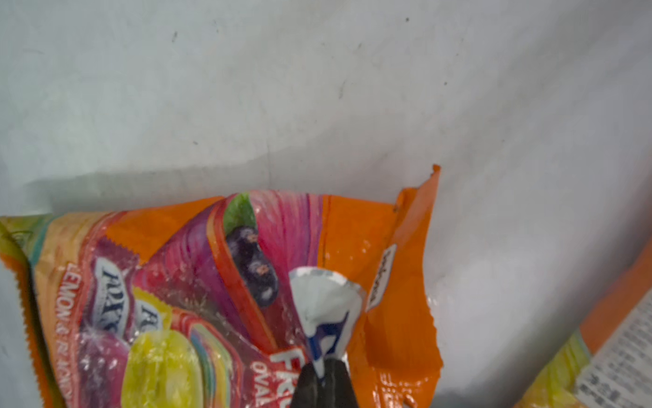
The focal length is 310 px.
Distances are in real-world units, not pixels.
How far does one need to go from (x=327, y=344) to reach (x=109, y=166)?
0.095m

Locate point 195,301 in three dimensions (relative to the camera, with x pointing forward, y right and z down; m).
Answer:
(0.091, -0.038, 0.027)

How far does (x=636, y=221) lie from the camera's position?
0.109 m

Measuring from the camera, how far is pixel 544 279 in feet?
0.378

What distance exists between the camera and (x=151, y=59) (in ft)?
0.334

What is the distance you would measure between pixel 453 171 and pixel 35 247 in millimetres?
137

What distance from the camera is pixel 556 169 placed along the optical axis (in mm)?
105

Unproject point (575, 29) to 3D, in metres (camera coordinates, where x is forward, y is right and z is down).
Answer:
(0.096, 0.076, -0.050)

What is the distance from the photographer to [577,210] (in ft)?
0.356

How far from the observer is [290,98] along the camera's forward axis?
4.06 inches

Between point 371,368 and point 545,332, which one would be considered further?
point 545,332

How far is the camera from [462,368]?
126 millimetres

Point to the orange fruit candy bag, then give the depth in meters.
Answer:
(179, 308), 0.092 meters

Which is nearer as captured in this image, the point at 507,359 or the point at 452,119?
the point at 452,119

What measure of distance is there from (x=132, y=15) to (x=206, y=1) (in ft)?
0.081

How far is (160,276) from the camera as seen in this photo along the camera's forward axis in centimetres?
9.2

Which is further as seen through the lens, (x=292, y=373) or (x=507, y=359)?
(x=507, y=359)

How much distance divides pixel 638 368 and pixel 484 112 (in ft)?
0.301
